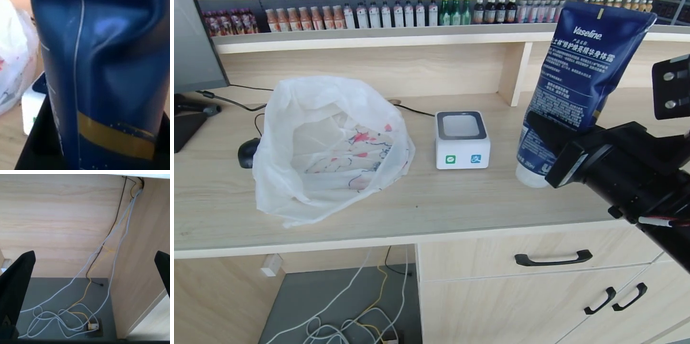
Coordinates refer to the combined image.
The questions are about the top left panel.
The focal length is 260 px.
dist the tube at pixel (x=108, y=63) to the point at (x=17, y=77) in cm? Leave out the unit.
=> 33.0
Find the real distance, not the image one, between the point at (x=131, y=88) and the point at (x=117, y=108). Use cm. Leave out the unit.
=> 0.5
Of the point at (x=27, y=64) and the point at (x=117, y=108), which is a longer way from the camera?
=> point at (x=27, y=64)
